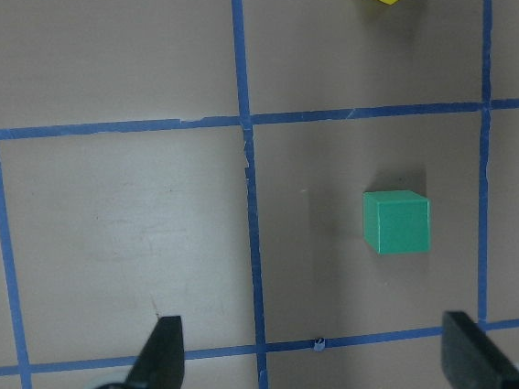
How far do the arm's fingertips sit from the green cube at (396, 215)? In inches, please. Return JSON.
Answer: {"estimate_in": 9.7}
